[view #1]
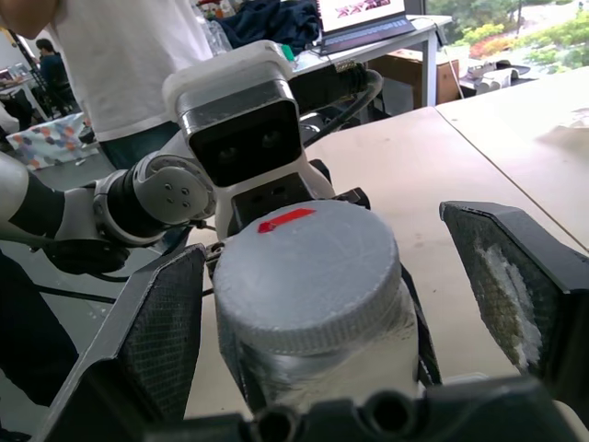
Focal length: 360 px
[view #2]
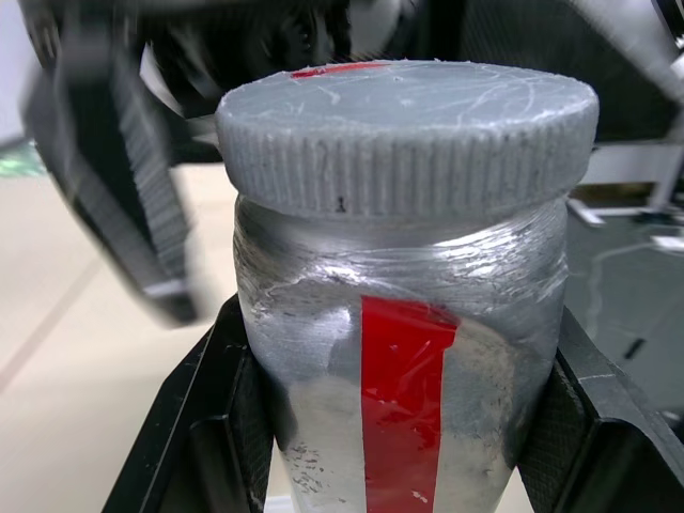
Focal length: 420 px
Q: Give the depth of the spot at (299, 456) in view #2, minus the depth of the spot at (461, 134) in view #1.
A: -464 millimeters.
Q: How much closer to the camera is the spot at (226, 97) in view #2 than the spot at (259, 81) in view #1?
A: 65 millimeters.
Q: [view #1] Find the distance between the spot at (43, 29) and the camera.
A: 909 millimeters.
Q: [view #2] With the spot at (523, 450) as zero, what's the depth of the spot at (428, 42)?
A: 25 millimeters.
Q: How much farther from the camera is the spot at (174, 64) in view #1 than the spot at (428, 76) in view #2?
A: 873 millimeters.
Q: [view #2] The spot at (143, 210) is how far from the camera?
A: 65 millimeters.
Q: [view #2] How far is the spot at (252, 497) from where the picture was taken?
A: 69 millimeters.
